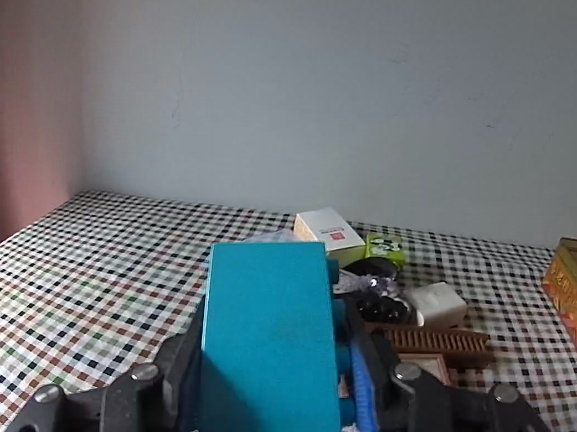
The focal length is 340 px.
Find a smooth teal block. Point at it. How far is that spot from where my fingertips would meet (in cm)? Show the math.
Where the fingertips would meet: at (274, 309), depth ~ 13.1 cm
Smooth teal block: at (268, 376), depth ~ 8.3 cm
Forward = object depth - fingertip depth = 8.3 - 13.1 = -4.8 cm
Right of the fingertips ~ -0.1 cm
Down from the fingertips ~ 0.6 cm
Distance = sqrt(forward**2 + right**2 + down**2) = sqrt((-4.8)**2 + (-0.1)**2 + 0.6**2) = 4.8 cm
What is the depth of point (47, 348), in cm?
19.6
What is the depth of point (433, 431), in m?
0.06
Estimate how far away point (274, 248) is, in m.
0.10
